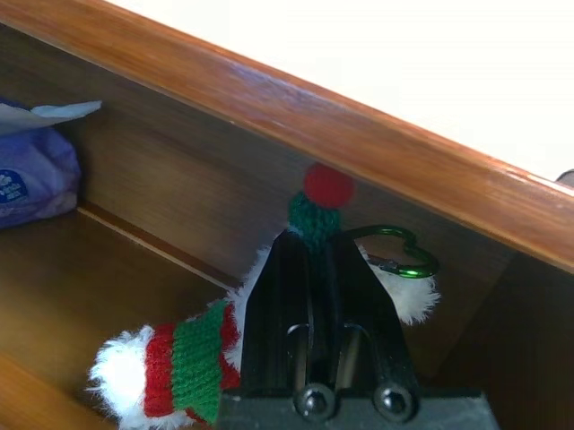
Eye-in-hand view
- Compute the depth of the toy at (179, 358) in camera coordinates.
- 4.7 in
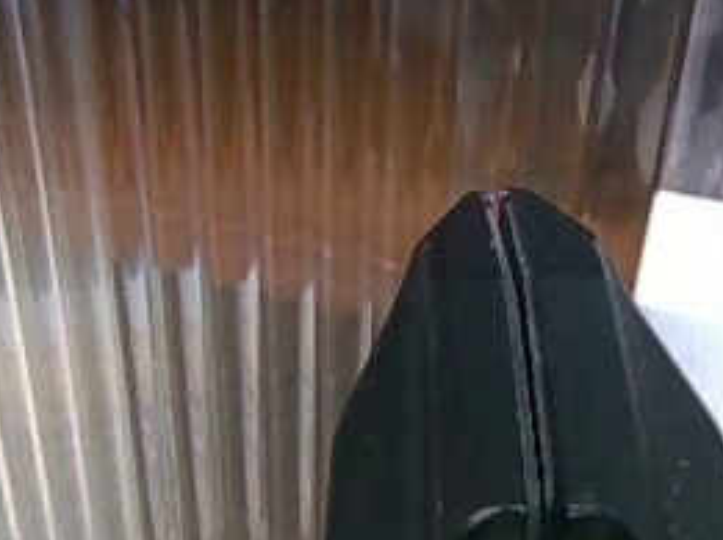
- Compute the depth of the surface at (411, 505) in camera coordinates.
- 2.9 in
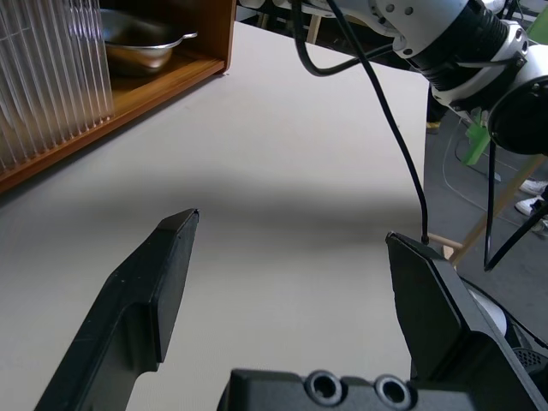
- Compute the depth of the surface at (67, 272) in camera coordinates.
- 7.9 in
